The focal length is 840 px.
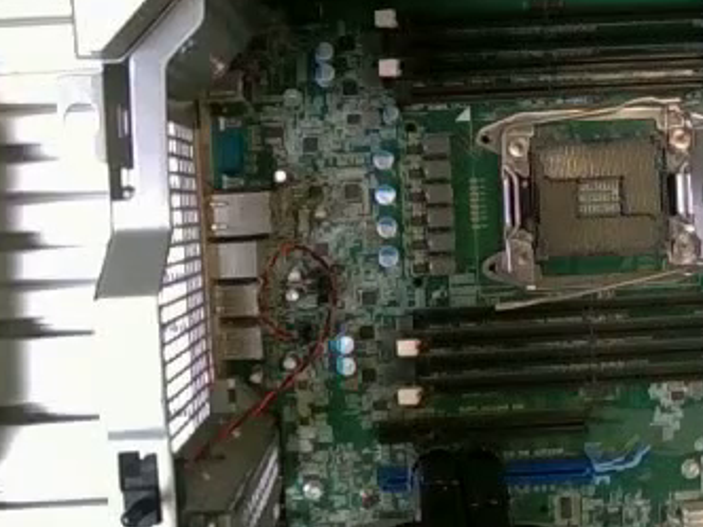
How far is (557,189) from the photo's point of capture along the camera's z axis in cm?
35.2

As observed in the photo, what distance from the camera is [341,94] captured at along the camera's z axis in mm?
356

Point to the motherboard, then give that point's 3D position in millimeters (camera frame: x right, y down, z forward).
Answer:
[608, 265], at (111, 1, 354)

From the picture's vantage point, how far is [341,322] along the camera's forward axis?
1.190ft

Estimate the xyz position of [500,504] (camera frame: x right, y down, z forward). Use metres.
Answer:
(0.023, 0.037, 0.128)

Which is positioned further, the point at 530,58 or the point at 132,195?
the point at 530,58

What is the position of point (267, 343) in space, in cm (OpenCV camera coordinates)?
(-3.5, 3.4, 36.2)

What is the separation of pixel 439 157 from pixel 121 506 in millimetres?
197

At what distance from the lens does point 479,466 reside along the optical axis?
0.14 m

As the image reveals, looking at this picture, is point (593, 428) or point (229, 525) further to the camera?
point (593, 428)

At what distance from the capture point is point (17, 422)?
39.2 centimetres

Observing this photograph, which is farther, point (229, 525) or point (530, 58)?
point (530, 58)

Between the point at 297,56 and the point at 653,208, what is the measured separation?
0.544ft

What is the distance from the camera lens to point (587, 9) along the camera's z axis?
1.136ft

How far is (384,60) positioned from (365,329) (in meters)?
0.11

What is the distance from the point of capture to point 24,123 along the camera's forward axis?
0.38m

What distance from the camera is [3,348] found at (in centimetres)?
39.1
